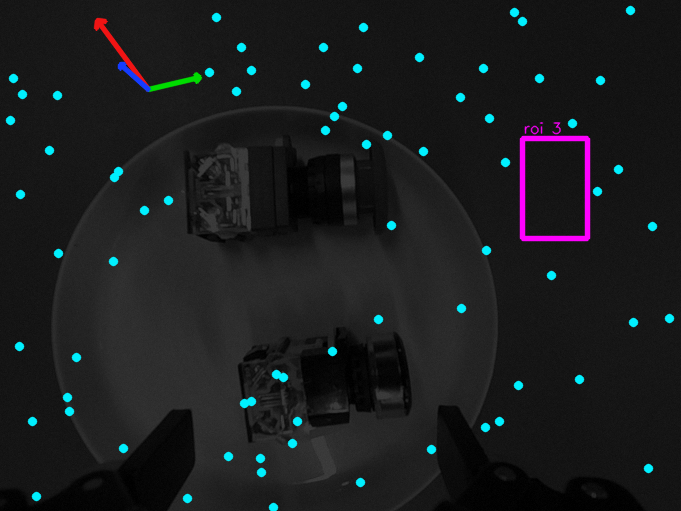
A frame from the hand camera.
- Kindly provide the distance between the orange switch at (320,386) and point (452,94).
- It comes to 5.6 in.
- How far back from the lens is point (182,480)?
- That's 5.5 in.
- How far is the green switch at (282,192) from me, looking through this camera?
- I'd estimate 6.1 in.
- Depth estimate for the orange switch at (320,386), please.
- Roughly 6.3 in from the viewpoint.
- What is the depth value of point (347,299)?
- That's 7.4 in.
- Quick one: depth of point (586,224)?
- I'd estimate 7.6 in.
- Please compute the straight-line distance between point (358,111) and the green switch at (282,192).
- Straight line: 2.4 in.
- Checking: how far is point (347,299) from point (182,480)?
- Looks like 3.7 in.
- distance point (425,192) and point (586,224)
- Close to 3.2 in.
